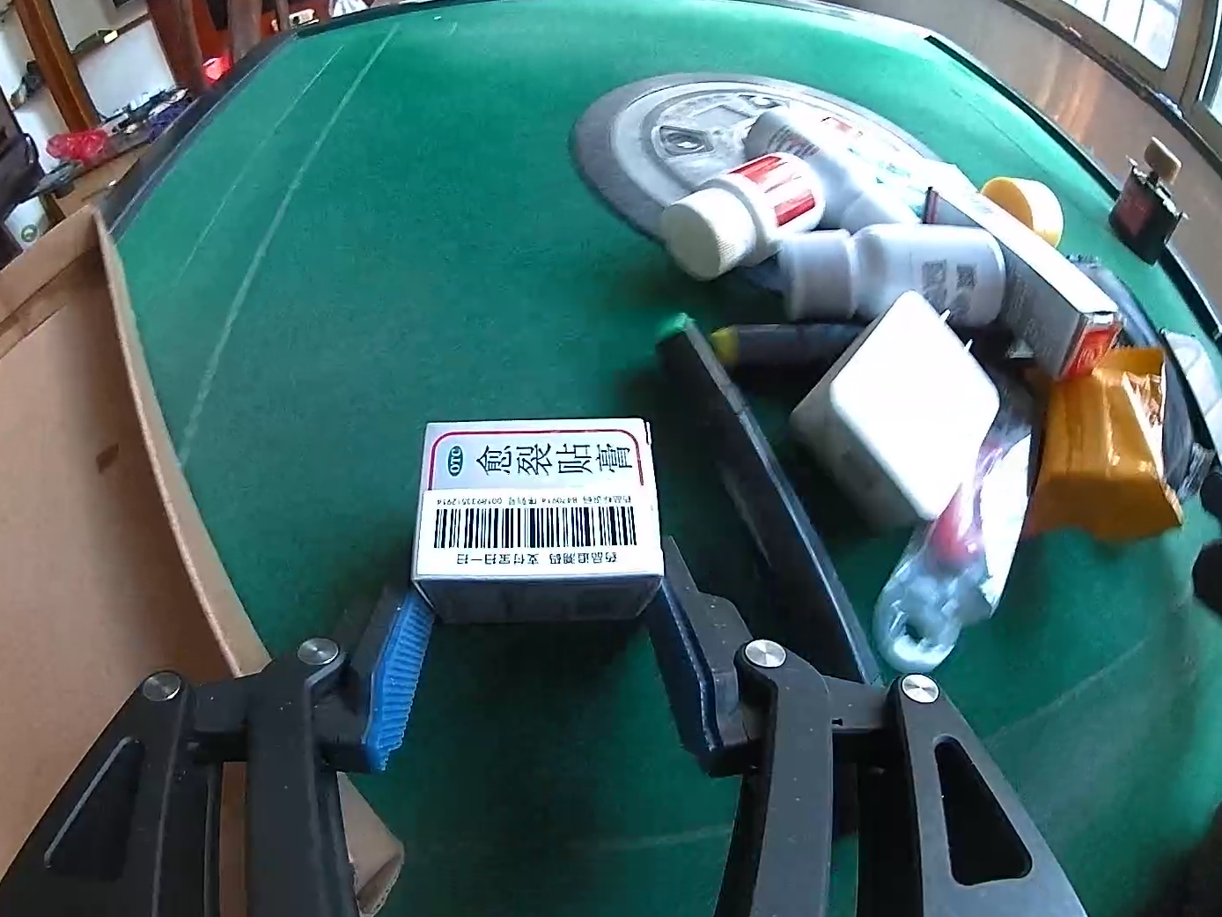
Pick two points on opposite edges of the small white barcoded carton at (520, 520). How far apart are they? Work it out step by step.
Physical span ≈ 4.3 cm
Opposite edges: (417, 523), (657, 518)
Span in pixels = √((657 - 417)² + (523 - 518)²) = 240 px
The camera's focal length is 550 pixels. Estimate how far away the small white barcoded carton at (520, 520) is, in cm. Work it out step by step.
Distance from the camera = focal length × physical span / span in pixels = 550 × 4.3 / 240 = 9.9 cm
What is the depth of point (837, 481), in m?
0.127
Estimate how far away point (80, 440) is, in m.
0.151
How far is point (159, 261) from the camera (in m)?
0.226
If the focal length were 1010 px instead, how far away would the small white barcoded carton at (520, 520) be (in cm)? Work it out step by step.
Distance from the camera = focal length × physical span / span in pixels = 1010 × 4.3 / 240 = 18.1 cm
